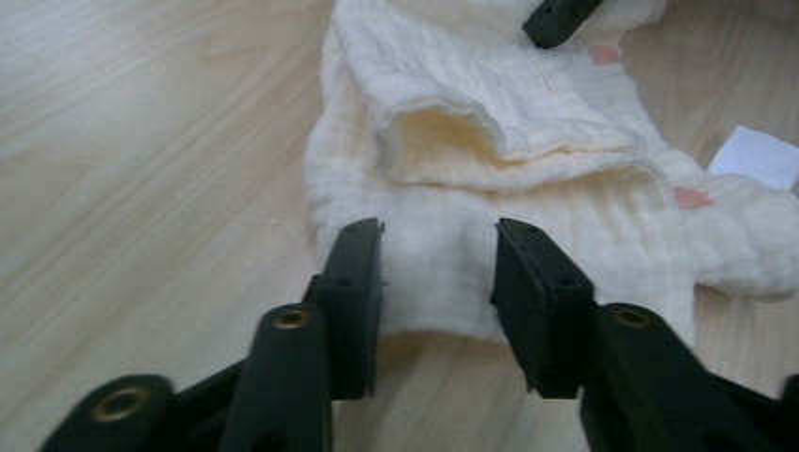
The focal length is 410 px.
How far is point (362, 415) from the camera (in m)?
0.113
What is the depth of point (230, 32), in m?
0.174
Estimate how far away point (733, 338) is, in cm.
14.2
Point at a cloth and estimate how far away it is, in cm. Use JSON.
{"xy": [472, 142], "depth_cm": 13.1}
